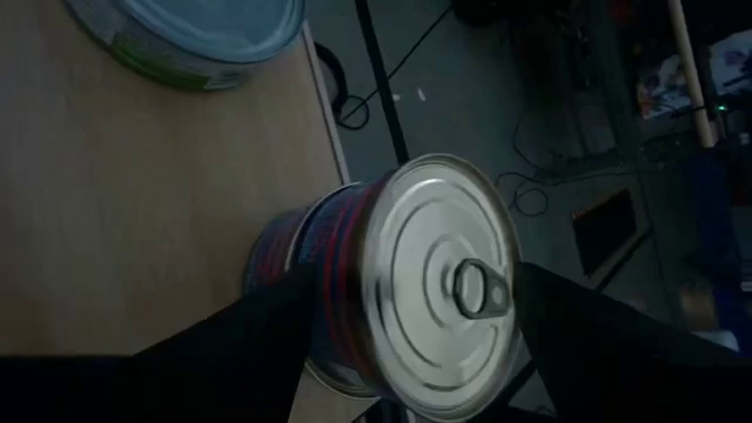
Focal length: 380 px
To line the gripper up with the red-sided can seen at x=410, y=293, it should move 2 mm left and 3 mm down.
